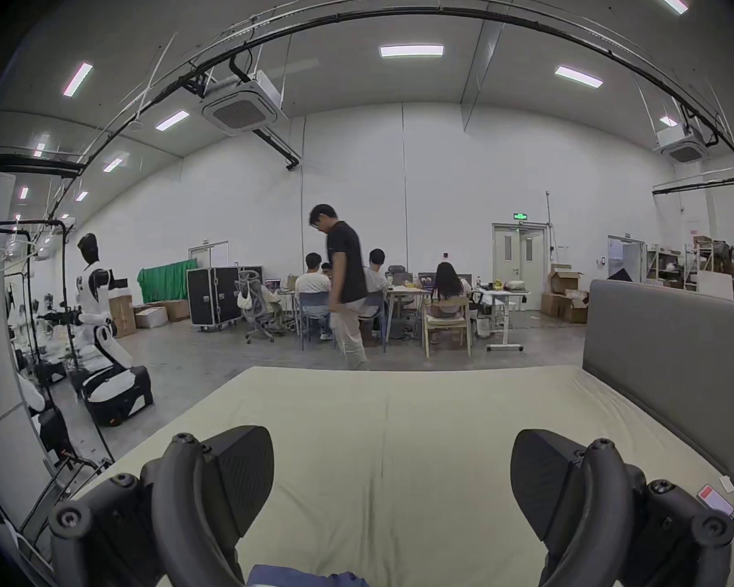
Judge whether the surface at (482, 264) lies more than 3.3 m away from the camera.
Yes.
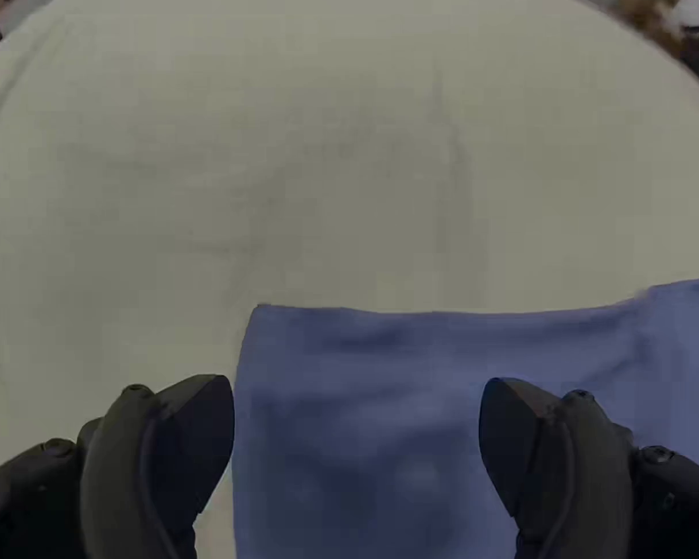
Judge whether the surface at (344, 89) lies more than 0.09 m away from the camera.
Yes.
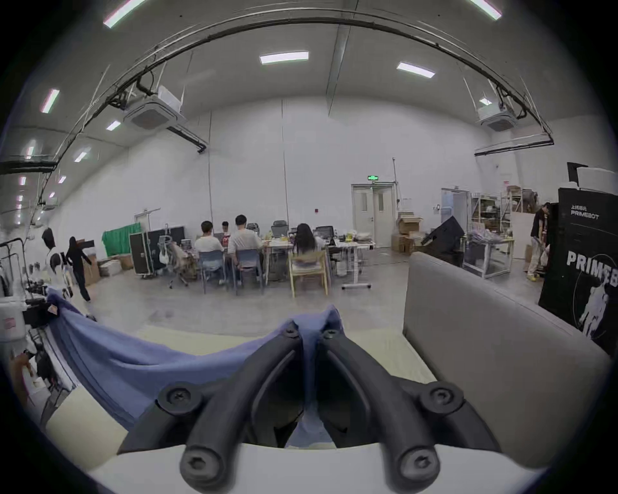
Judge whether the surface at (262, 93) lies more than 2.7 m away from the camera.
Yes.
